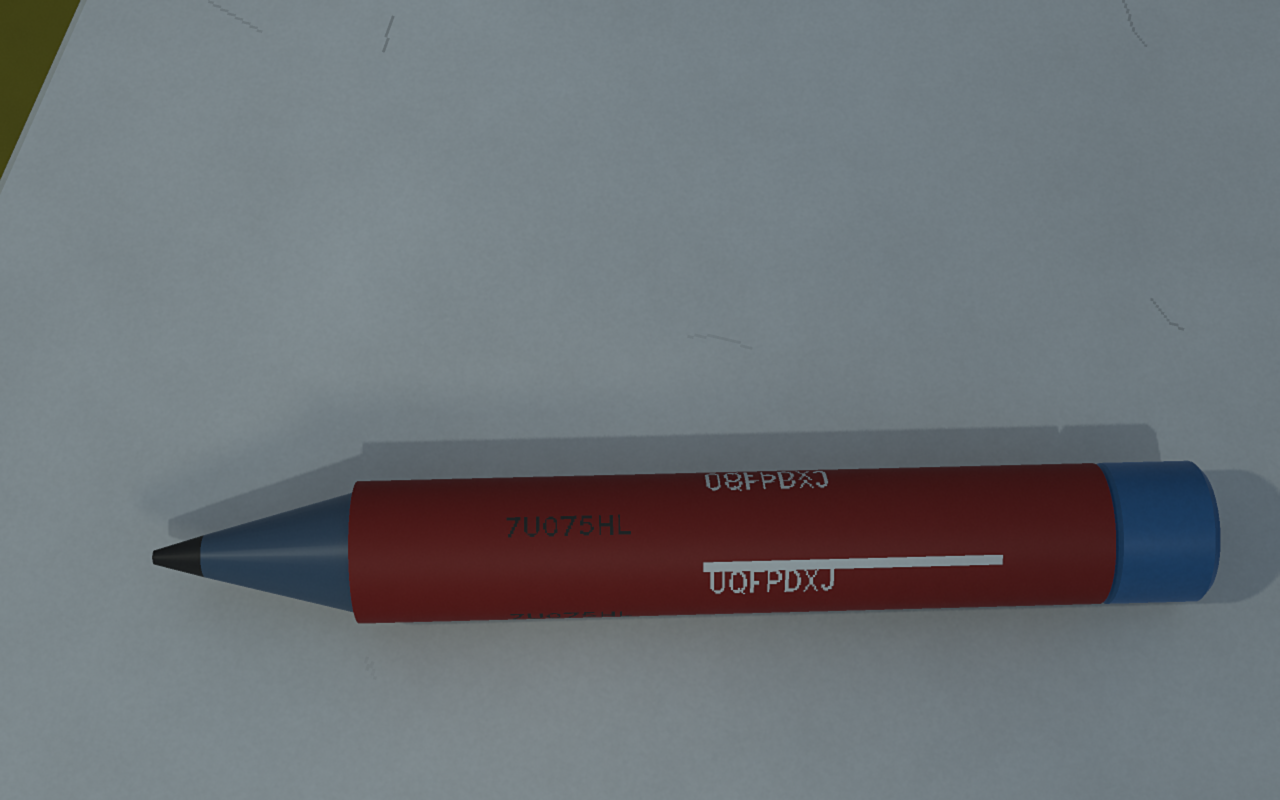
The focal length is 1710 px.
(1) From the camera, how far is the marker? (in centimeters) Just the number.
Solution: 21.3
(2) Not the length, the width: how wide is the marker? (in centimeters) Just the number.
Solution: 1.8
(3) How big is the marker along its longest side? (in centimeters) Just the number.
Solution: 13.6
